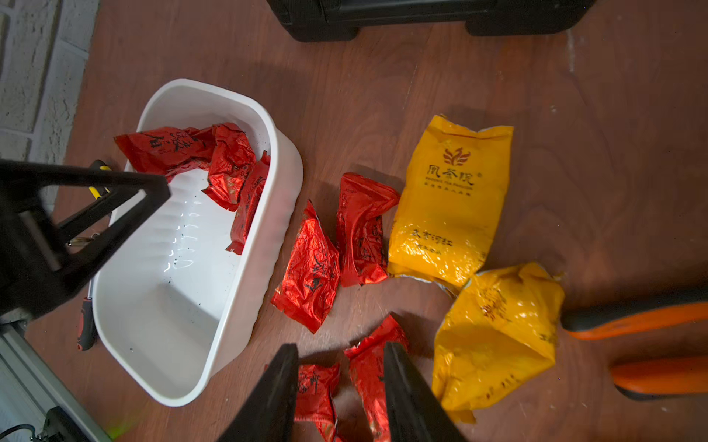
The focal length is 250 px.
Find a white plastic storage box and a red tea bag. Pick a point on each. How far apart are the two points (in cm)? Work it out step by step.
White plastic storage box: at (178, 293), depth ≈ 29.0 cm
Red tea bag: at (303, 298), depth ≈ 21.8 cm
Offset in the image plane ≈ 15.9 cm
Depth offset = 29.0 - 21.8 = 7.2 cm
Straight-line distance = √(offset in the image plane² + depth offset²) = √(15.9² + 7.2²) = 17.5 cm
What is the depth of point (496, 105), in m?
0.186
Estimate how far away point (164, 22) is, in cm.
32.9
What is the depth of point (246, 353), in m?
0.255
